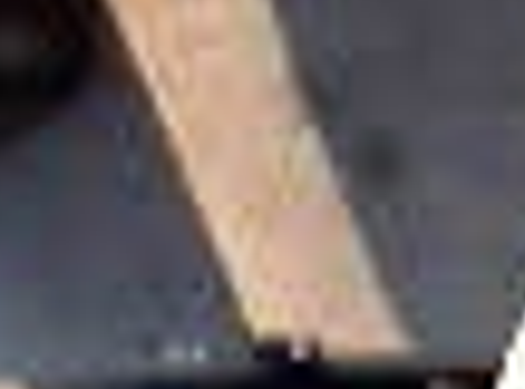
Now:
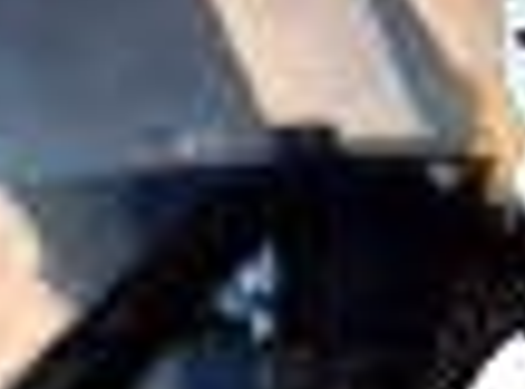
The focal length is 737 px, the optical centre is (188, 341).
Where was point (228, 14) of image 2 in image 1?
[218, 229]
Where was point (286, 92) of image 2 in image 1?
[273, 304]
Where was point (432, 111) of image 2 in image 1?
[422, 332]
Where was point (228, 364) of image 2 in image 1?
out of view
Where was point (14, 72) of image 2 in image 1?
[14, 275]
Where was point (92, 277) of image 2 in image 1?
out of view
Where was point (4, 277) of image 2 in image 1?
out of view
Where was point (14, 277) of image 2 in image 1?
out of view
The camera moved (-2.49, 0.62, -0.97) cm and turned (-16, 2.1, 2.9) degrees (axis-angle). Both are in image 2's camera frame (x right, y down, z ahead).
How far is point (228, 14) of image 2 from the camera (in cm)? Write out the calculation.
Match in image 1: (218, 229)
Lens distortion: too large to triangulate
Estimated depth ≈ 36.9 cm
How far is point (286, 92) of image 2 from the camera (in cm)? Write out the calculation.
Match in image 1: (273, 304)
Lens distortion: too large to triangulate
Estimated depth ≈ 38.2 cm
